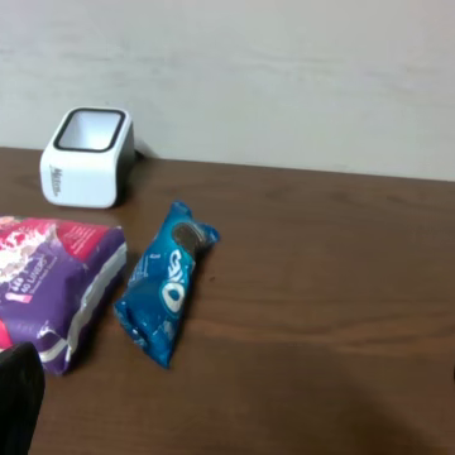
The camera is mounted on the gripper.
> Would the hand remain short of the blue packet at column 148, row 309 following a 10 centimetres forward move along its axis?
yes
> Which way, and how far, should the hand shift sideways to be centered on the blue packet at column 148, row 309 in centimeters? No need to be exact. Say it as you would aloud.
left by seven centimetres
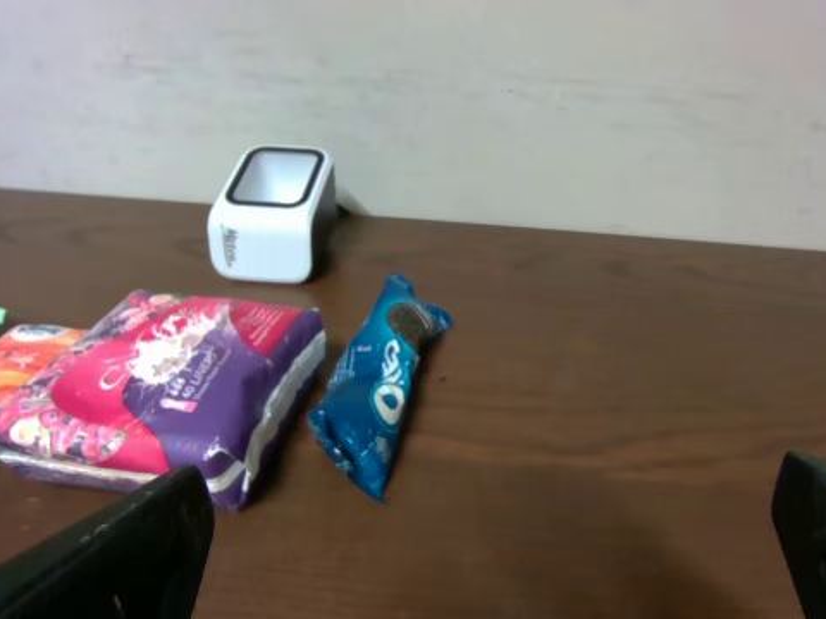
> Would the hand remain short of the blue packet at column 355, row 420 following a 26 centimetres forward move along its axis?
no
> Which way, and how far, should the hand shift sideways to be centered on the blue packet at column 355, row 420 in centimeters? No need to be exact. Say it as you would aloud.
left by seven centimetres
